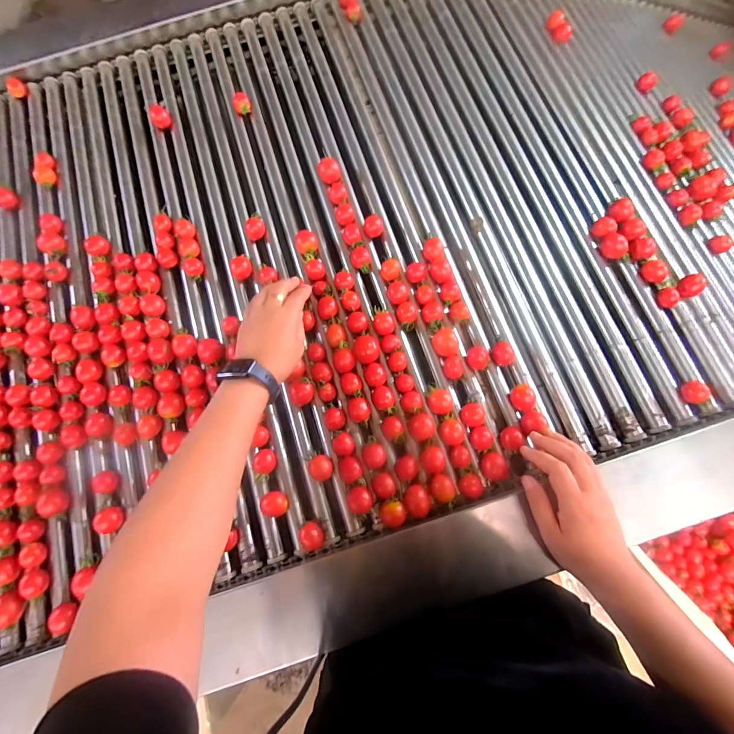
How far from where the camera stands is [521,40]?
1.946ft

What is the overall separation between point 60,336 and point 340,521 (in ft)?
1.429

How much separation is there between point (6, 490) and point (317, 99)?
68.1cm

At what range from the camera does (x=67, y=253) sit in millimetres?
536

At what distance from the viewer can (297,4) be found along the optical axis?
637 millimetres

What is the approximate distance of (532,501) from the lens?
0.376 metres

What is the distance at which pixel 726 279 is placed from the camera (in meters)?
0.532

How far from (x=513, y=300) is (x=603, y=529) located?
282 millimetres

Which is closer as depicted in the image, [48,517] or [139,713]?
[139,713]

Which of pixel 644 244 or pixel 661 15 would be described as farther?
pixel 661 15

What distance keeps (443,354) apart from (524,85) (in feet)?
1.490

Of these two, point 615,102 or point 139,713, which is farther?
point 615,102

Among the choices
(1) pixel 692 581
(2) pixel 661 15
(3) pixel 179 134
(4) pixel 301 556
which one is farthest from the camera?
(2) pixel 661 15

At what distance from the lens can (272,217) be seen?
551 mm

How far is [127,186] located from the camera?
57.3cm

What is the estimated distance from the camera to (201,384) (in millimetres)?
477

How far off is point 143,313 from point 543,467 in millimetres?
516

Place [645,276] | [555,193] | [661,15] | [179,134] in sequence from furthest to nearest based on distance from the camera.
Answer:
[661,15], [179,134], [555,193], [645,276]

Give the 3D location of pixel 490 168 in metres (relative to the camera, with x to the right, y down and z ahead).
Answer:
(0.179, -0.288, 0.545)

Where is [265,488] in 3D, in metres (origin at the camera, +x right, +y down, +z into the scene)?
(-0.122, 0.145, 0.452)

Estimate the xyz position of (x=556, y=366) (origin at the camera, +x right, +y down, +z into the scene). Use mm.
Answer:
(235, 0, 467)

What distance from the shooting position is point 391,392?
467mm

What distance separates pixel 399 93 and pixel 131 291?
0.496 m
